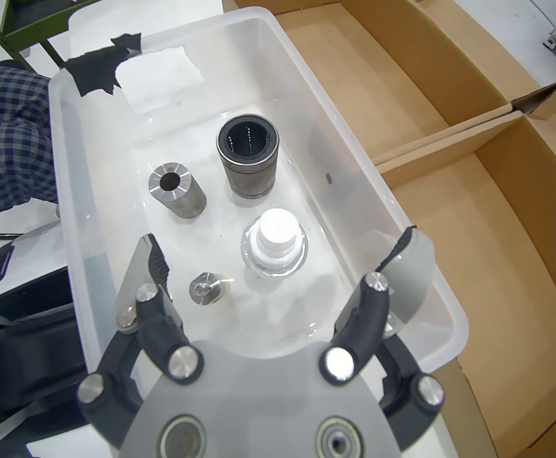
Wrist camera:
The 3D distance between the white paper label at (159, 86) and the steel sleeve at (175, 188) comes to 4.4 inches.
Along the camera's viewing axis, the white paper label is 7.8 inches out.
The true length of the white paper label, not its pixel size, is 2.8 inches.
